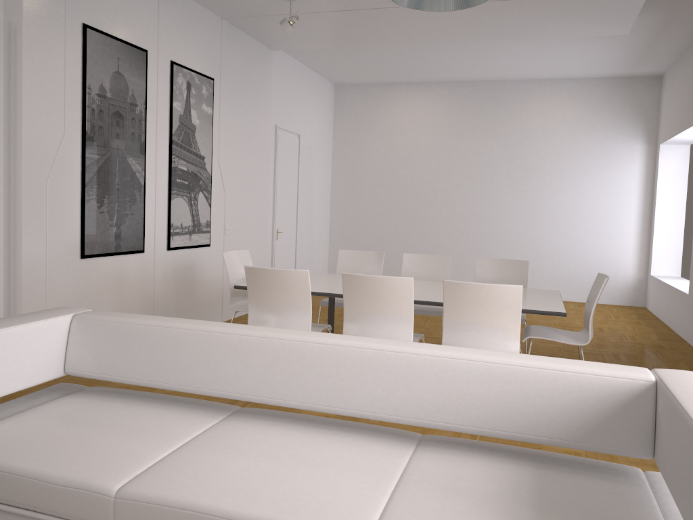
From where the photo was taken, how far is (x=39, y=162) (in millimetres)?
4196

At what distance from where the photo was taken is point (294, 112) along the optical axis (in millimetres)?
8885

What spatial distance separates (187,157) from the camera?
5.92 meters

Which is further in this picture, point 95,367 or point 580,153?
point 580,153

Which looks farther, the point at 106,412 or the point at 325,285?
the point at 325,285

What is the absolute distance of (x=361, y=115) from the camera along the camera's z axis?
10.4 metres

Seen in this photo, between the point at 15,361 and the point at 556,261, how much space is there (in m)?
8.64

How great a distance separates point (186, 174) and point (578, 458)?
4763 millimetres

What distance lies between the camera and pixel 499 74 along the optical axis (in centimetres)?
932

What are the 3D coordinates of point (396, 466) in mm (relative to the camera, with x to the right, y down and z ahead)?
(160, 704, 1932)

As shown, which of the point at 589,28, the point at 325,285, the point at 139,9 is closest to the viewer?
the point at 325,285

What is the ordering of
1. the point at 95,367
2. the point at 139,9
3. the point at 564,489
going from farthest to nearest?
the point at 139,9, the point at 95,367, the point at 564,489

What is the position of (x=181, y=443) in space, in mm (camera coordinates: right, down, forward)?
(-567, 670, 2056)

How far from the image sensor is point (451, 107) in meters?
9.95

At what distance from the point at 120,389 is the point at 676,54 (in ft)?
26.4

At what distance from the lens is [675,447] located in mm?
1616

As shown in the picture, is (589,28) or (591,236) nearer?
(589,28)

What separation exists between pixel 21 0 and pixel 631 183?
8.38 meters

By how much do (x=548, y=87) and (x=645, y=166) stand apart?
6.29ft

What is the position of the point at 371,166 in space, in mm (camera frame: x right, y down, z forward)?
(429, -1408, 10412)

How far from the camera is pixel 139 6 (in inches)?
202

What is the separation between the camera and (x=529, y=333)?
4420mm

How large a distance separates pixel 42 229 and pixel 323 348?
9.70ft
